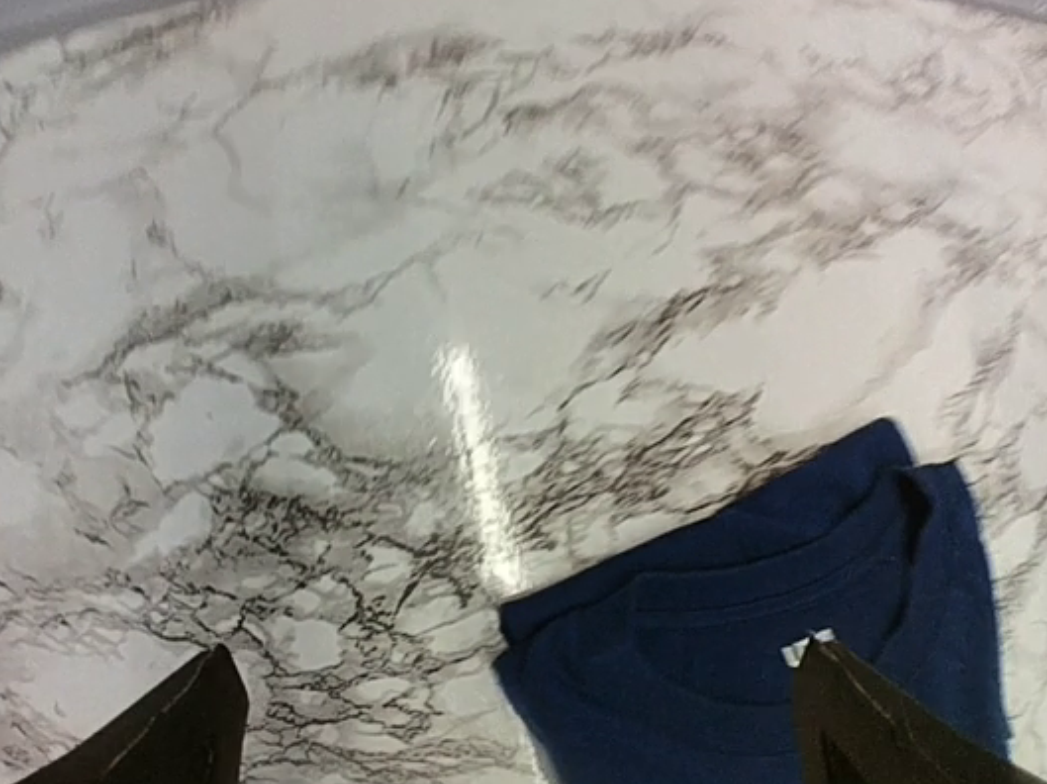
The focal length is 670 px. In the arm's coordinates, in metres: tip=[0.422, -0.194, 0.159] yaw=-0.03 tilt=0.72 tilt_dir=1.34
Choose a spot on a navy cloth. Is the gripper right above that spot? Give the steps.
Navy cloth: pixel (644, 672)
Where the gripper would land: (449, 595)
Offset right in the image: about 0.073 m
Offset up in the image: about -0.032 m
Image right, in the arm's axes = (cos(yaw), sin(yaw)) = (cos(-0.03), sin(-0.03)) = (1.000, -0.030)
Image up, in the arm's axes = (-sin(yaw), cos(yaw)) = (0.030, 1.000)
Move = offset right * image right + offset up * image up = 0.073 * (1.000, -0.030) + (-0.032) * (0.030, 1.000) = (0.072, -0.034) m
Target = tip + move = (0.422, -0.194) + (0.072, -0.034) = (0.494, -0.228) m
Length of the move = sqrt(0.072^2 + (-0.034)^2) = 0.080 m
Lined up (within 0.02 m)? 0.080 >= 0.02, so no
